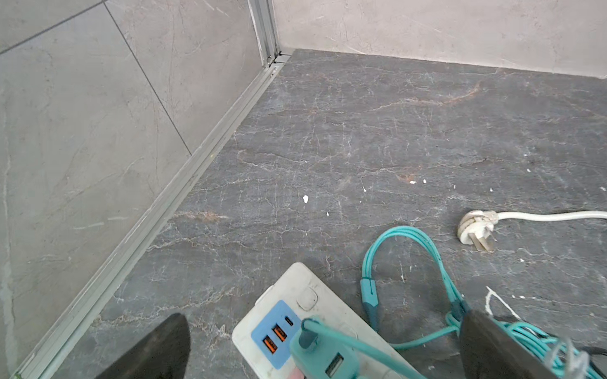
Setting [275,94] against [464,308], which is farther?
[275,94]

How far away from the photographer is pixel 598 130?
0.327 metres

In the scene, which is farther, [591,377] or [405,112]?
[405,112]

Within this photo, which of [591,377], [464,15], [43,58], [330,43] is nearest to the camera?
[591,377]

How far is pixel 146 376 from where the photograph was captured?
8.0 centimetres

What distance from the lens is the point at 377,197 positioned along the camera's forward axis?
1.044 ft

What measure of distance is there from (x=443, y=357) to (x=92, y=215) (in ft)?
1.305

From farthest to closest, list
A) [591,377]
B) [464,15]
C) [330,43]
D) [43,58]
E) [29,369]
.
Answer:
[330,43], [464,15], [29,369], [43,58], [591,377]

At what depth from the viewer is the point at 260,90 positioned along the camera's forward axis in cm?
49.8

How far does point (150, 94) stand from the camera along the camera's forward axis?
1.260 feet

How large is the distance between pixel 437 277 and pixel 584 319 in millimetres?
117

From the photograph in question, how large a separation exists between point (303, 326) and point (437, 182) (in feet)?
0.756

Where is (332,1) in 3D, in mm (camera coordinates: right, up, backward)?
(54, 325, -491)

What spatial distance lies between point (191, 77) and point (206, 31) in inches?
3.02

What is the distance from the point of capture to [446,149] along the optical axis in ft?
1.131

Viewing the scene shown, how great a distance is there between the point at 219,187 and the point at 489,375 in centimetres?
33.1

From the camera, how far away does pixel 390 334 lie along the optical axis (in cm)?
23.9

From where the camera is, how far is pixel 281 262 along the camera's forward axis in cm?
29.2

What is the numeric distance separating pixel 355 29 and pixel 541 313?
0.490 m

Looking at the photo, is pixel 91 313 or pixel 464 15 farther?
pixel 464 15

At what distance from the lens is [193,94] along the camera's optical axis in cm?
45.0

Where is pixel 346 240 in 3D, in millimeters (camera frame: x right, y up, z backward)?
(47, -50, -294)

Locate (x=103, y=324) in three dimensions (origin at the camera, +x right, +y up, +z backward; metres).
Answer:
(-0.186, -0.117, -0.283)
